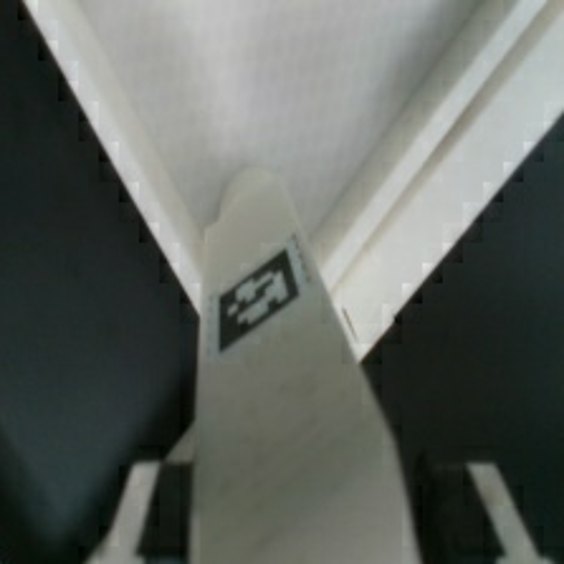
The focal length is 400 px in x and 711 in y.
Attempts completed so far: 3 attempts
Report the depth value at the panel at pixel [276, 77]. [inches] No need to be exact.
~7 inches.
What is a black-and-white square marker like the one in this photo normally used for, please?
Helping a camera track position and orientation.
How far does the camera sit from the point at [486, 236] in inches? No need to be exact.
~8 inches.
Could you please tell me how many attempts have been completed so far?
3 attempts
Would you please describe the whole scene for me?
A long, pale piece with a rounded tip and a black-and-white square marker reaches up from the bottom of the photo. Beyond it is a white, angular object with raised edges that meet in a corner, set against a dark surface. Parts of what look like gripper fingers show at the bottom left and bottom right, and the picture is rather blurry.
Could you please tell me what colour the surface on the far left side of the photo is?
It is a very dark grey, close to black.
